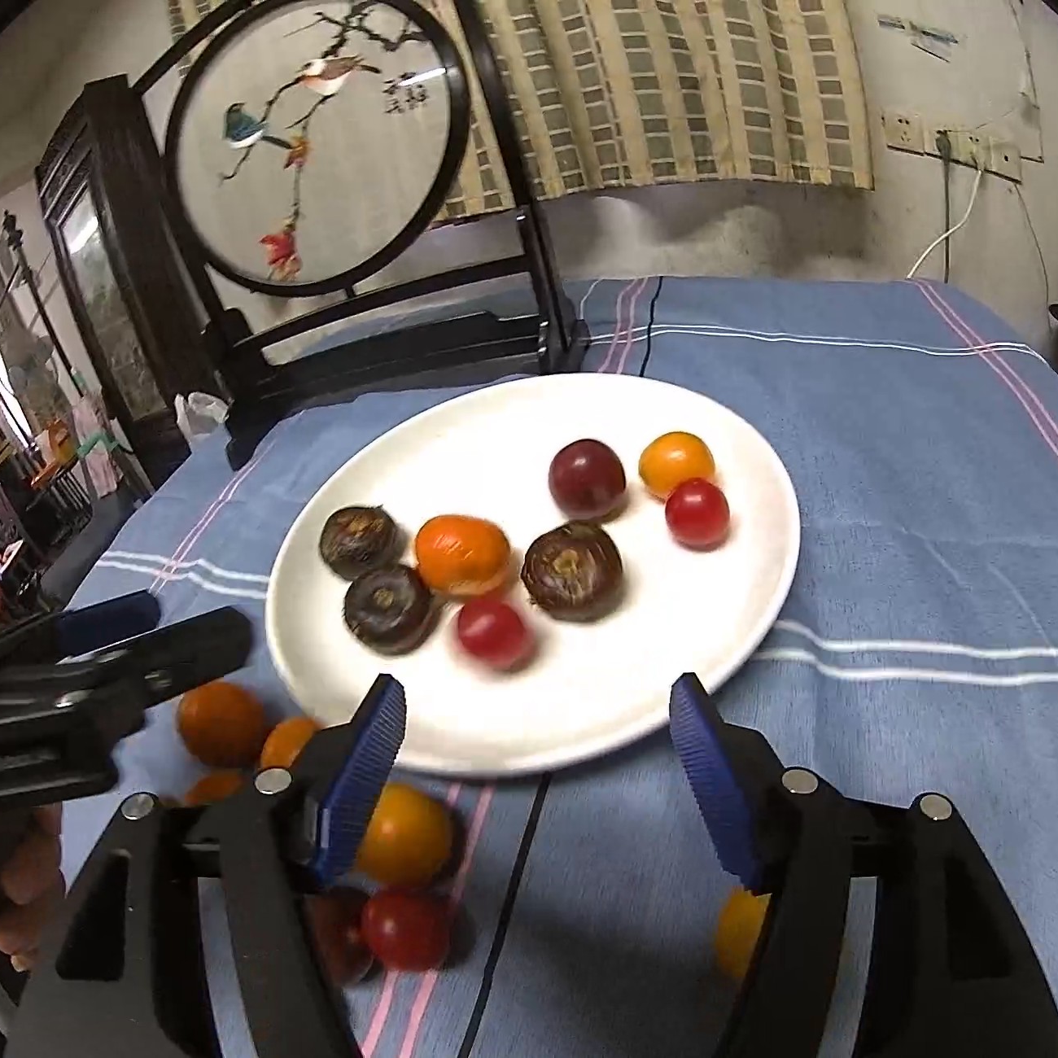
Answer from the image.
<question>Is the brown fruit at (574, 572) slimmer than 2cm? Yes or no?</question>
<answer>No.</answer>
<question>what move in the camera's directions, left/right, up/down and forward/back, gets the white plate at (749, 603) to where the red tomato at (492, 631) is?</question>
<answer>9.6cm to the left, 1.0cm down and 0.3cm forward.</answer>
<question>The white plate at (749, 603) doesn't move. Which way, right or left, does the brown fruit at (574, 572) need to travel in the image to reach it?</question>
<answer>Right.</answer>
